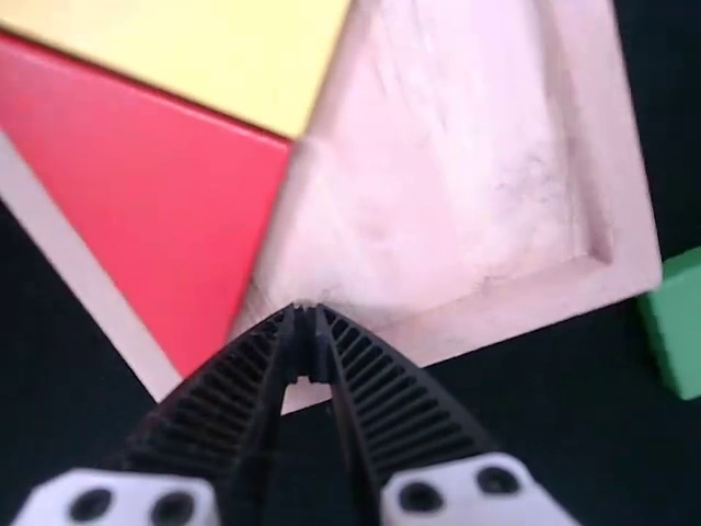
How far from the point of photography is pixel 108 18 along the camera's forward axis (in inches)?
3.72

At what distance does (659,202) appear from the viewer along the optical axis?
11.6 cm

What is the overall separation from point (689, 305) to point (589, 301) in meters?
0.02

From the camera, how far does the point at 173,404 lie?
0.09 m

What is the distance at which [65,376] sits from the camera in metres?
0.13

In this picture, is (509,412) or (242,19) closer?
(242,19)

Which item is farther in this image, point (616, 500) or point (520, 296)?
point (616, 500)

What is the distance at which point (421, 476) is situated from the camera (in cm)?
7.7

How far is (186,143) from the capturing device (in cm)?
10.5

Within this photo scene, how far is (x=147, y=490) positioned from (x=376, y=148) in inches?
3.04

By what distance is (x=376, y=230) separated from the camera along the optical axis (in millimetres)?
117

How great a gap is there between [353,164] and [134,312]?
0.06 meters

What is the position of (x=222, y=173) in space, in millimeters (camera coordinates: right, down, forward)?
(-26, -18, 108)

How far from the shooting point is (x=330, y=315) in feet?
0.40

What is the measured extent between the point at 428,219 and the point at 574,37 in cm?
4.7

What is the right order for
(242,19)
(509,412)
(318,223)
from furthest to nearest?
(509,412) > (318,223) > (242,19)

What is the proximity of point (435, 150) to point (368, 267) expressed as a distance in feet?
0.10

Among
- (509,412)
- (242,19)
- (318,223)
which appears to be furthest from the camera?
(509,412)

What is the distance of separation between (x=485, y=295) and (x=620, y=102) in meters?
0.05

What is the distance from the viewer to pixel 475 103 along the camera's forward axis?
0.347ft

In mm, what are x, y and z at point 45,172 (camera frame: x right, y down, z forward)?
(-64, -18, 107)

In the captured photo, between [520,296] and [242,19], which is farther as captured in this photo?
[520,296]

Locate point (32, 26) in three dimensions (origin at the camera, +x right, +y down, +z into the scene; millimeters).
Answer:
(-60, -44, 95)
